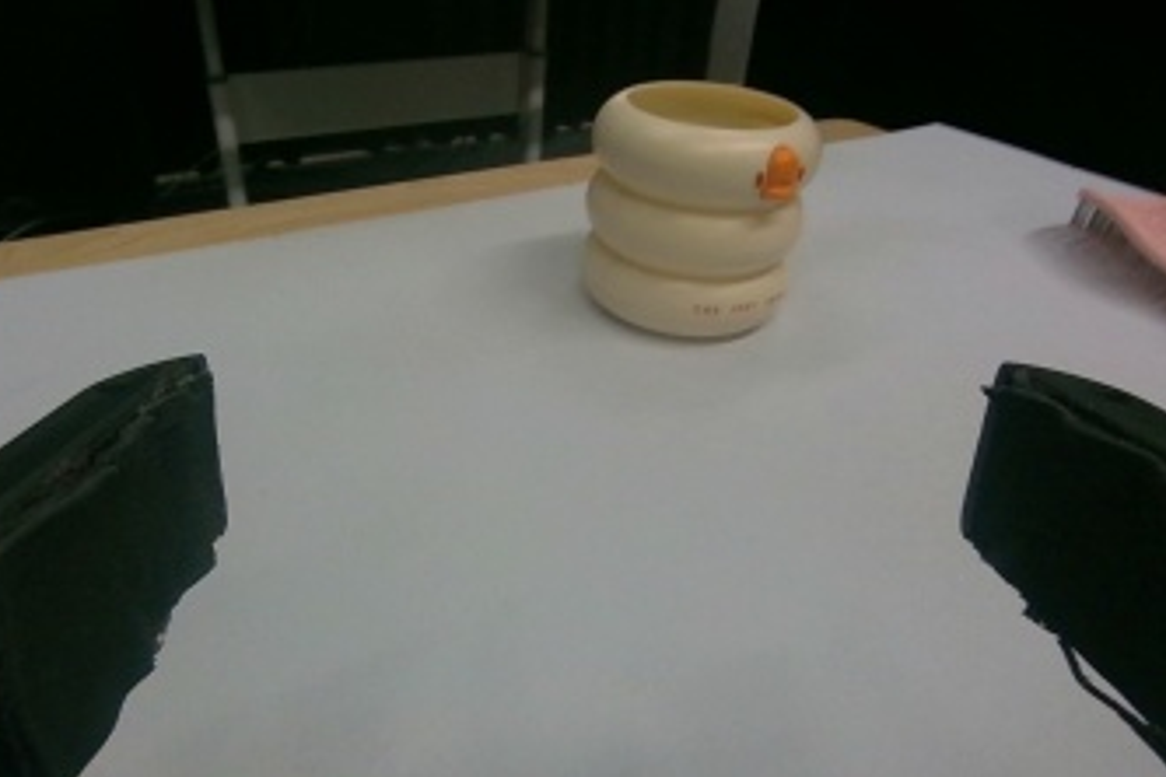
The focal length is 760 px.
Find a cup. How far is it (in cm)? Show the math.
Position in the image: (698, 208)
Edge pixels: (585, 198), (801, 222)
Size in pixels = √((801 − 585)² + (222 − 198)²) = 217 px
Real size ≈ 9.8 cm
Depth = focal length × real size / size in pixels = 760 × 9.8 / 217 = 34.3 cm
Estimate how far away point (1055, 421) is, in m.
0.08
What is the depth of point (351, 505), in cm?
26.0
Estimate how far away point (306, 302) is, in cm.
37.4
